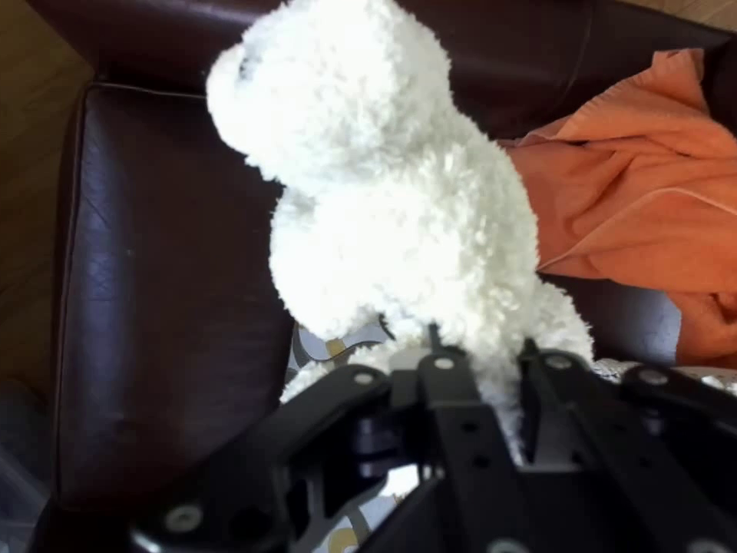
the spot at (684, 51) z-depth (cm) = 55.3
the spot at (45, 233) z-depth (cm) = 106.7
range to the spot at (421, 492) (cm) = 8.9
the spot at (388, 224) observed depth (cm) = 14.6
